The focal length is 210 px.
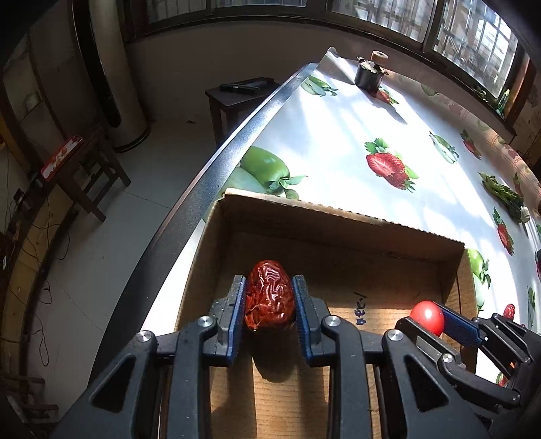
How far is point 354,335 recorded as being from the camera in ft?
0.22

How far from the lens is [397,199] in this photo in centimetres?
18.5

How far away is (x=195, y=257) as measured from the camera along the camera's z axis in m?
0.10

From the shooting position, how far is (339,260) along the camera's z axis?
136 millimetres

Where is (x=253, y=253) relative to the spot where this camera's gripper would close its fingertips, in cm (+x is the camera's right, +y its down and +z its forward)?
(-1.0, -1.8, 0.4)

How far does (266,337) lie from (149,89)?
1.83 meters

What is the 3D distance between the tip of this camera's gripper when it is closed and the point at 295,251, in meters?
0.03

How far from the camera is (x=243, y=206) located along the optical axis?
11.7 centimetres

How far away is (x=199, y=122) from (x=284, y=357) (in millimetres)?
1697

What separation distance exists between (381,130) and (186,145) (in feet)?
4.54

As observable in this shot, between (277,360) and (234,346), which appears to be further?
(277,360)

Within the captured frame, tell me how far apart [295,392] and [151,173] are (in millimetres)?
1426

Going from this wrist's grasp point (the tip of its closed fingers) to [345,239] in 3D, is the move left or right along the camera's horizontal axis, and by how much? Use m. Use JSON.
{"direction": "right", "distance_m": 0.050}

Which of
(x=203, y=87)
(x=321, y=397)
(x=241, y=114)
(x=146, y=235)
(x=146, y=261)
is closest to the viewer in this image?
(x=321, y=397)

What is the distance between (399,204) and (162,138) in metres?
1.67

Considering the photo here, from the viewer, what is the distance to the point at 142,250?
930 mm

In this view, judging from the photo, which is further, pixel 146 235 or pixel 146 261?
pixel 146 235

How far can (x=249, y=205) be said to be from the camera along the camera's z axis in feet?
0.38

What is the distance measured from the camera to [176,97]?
4.015 feet

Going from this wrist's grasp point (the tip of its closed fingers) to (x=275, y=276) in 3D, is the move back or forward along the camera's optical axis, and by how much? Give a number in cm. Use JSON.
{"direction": "back", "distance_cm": 2.0}

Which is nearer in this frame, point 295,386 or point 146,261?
point 295,386

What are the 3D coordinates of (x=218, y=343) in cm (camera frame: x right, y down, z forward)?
(-2.0, 4.6, 7.0)

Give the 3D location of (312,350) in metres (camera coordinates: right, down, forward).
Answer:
(0.016, 0.046, 0.066)

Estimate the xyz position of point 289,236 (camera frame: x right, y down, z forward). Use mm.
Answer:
(13, 6, 137)

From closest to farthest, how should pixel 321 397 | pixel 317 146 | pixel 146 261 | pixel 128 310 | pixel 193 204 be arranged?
pixel 321 397 < pixel 128 310 < pixel 146 261 < pixel 193 204 < pixel 317 146

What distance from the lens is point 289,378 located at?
101mm

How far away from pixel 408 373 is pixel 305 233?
101 mm
